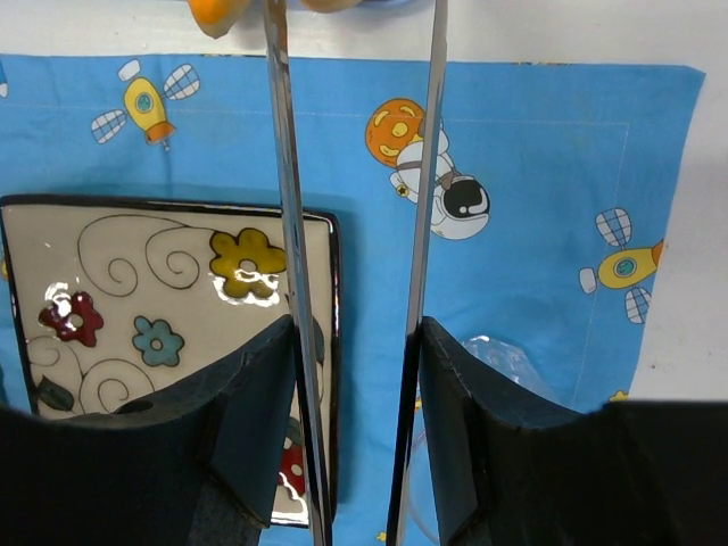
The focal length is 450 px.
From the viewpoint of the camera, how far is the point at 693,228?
0.231m

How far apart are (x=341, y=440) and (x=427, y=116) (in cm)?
20.7

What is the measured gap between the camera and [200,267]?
264 mm

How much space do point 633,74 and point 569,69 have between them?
1.20 inches

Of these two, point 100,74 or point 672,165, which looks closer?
point 672,165

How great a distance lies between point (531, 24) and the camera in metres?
0.218

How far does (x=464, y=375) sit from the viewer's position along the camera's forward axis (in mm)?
92

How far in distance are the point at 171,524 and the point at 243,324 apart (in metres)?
0.212

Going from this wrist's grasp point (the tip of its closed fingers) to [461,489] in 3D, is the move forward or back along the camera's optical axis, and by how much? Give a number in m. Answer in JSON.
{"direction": "back", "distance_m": 0.075}

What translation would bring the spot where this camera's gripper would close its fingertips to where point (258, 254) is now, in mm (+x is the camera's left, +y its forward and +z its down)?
(60, 105, -28)

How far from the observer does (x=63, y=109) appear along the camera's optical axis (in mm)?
261

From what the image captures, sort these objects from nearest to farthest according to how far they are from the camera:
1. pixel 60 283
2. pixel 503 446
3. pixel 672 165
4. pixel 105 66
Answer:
1. pixel 503 446
2. pixel 672 165
3. pixel 105 66
4. pixel 60 283

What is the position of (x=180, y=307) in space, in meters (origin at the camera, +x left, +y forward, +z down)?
(0.119, 0.275, 0.023)

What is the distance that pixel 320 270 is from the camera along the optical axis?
247 mm

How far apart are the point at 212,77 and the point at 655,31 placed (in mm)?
227

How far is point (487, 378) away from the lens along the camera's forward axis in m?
0.092

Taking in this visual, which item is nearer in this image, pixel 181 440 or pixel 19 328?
pixel 181 440

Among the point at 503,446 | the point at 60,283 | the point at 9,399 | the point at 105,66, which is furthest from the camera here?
the point at 9,399

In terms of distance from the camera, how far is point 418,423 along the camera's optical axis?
281 millimetres

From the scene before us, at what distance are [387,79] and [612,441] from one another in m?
0.231

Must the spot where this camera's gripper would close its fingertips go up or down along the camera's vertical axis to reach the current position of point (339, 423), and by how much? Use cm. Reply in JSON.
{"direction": "down", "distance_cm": 7.4}

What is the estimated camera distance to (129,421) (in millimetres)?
64

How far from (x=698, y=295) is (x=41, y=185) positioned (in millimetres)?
390

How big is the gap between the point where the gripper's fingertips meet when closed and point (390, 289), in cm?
11.4

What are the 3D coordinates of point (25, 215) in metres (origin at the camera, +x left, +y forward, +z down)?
(0.208, 0.264, -0.033)

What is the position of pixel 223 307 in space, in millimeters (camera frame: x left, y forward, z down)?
(91, 270, 22)

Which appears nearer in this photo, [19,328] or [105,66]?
[105,66]
